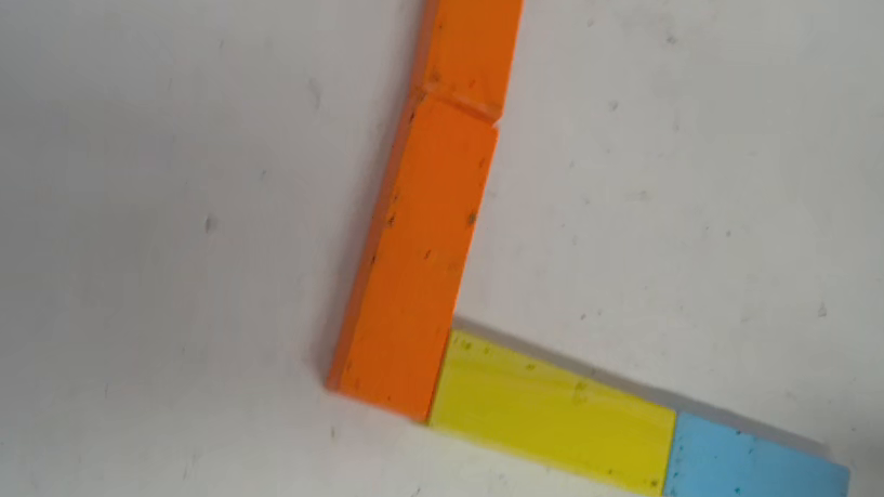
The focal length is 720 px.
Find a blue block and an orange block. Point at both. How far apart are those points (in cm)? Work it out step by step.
Blue block: pixel (769, 484), depth ≈ 26.6 cm
Orange block: pixel (409, 276), depth ≈ 21.9 cm
Difference in the image plane ≈ 15.1 cm
Depth difference = 26.6 - 21.9 = 4.7 cm
Straight-line distance = √(difference in the image plane² + depth difference²) = √(15.1² + 4.7²) = 15.8 cm
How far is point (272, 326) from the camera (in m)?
0.215
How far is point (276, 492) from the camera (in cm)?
21.1
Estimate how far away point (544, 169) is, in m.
0.255
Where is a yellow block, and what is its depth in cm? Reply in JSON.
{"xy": [524, 407], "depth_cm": 22.9}
